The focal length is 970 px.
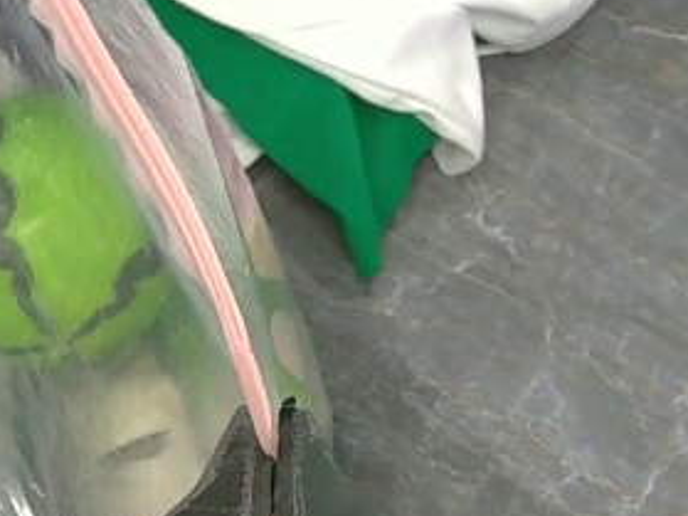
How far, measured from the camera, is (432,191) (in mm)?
510

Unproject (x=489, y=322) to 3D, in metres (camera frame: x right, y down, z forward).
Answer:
(0.071, 0.032, 0.478)

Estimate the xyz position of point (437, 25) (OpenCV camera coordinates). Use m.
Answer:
(0.046, -0.116, 0.494)

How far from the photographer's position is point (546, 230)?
50.8cm

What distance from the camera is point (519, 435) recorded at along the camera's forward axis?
0.452 metres

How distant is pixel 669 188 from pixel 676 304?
0.071 meters

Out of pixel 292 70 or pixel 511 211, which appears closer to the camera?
pixel 292 70

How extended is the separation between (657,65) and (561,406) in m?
0.228

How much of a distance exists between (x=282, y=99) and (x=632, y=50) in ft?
0.756

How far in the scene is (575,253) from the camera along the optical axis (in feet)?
1.658

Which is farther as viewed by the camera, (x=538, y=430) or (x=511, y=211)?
(x=511, y=211)

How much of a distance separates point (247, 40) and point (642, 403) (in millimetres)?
257

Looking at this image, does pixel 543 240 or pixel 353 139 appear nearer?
pixel 353 139

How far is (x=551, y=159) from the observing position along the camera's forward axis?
0.531 meters

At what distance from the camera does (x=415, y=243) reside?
19.42 inches

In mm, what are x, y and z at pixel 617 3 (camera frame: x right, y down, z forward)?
(163, -152, 594)

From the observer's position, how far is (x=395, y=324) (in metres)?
0.470

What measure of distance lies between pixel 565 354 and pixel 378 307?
0.309 ft

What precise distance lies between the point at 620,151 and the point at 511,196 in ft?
0.239

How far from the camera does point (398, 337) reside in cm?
46.7

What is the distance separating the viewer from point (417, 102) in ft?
1.569
